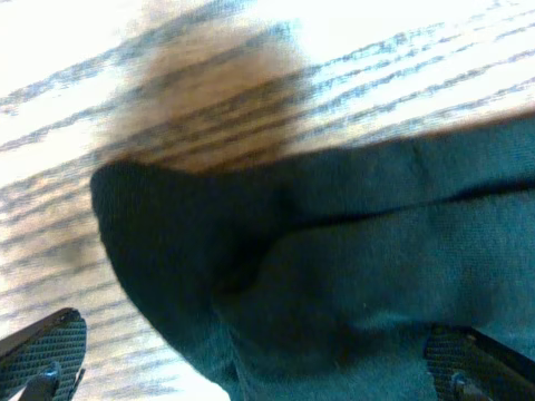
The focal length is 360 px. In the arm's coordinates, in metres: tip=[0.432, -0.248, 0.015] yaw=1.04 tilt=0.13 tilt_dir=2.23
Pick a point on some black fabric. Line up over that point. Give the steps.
Black fabric: pixel (295, 262)
Where the gripper would land: (254, 319)
Offset right in the picture ≈ 0.011 m
Offset up in the picture ≈ 0.016 m
Picture right, in the arm's axes = (cos(yaw), sin(yaw)) = (cos(1.04), sin(1.04)) = (0.506, 0.862)
Picture up, in the arm's axes = (-sin(yaw), cos(yaw)) = (-0.862, 0.506)
Move = offset right × picture right + offset up × picture up = 0.011 × (0.506, 0.862) + 0.016 × (-0.862, 0.506) = (-0.008, 0.018) m
Goal = tip + move = (0.432, -0.248) + (-0.008, 0.018) = (0.424, -0.230) m
Distance to move = √((-0.008)² + 0.018²) = 0.01970 m
Lined up to begin with (within 0.02 m)? 0.01970 < 0.02, so yes
